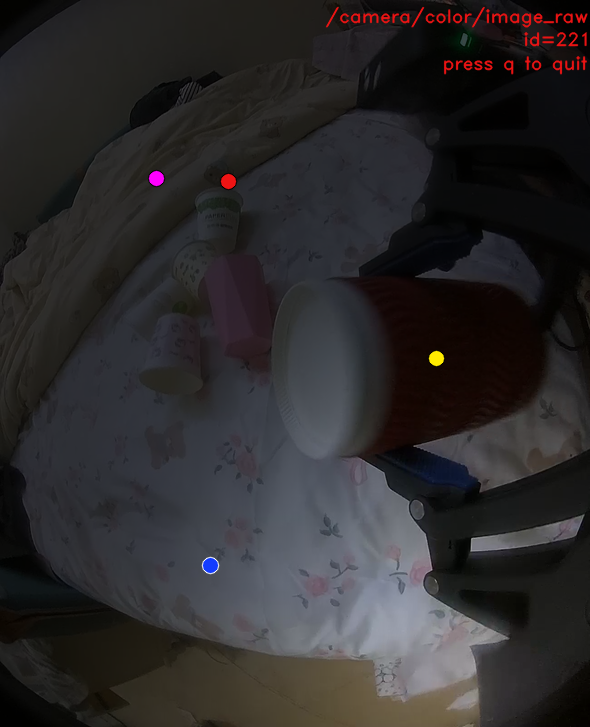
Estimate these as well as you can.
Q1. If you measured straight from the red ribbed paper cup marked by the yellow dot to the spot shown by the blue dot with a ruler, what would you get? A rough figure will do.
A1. Approx. 26 cm.

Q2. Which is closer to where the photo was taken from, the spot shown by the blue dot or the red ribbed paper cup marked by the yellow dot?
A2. The red ribbed paper cup marked by the yellow dot.

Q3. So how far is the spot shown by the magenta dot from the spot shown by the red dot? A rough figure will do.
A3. Approx. 23 cm.

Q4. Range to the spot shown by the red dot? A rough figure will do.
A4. Approx. 43 cm.

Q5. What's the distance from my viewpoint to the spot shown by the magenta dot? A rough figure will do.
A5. Approx. 50 cm.

